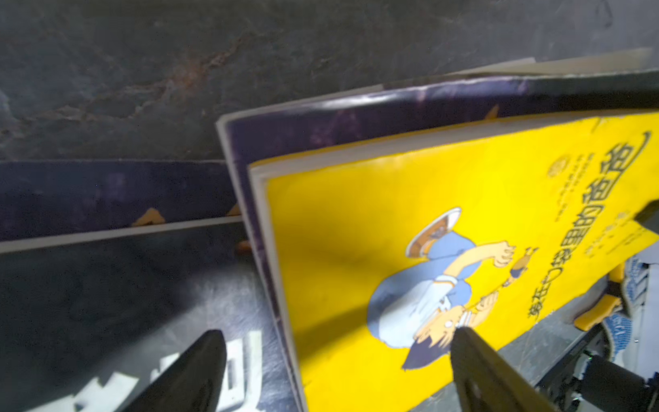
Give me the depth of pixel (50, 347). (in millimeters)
approximately 91 mm
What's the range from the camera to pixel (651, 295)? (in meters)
approximately 0.556 m
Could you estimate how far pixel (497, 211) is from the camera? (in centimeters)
approximately 10.0 cm
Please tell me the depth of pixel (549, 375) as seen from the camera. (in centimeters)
approximately 36.9 cm
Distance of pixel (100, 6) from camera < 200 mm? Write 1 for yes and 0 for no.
1
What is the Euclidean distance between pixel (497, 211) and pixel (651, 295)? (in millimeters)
approximately 771 mm
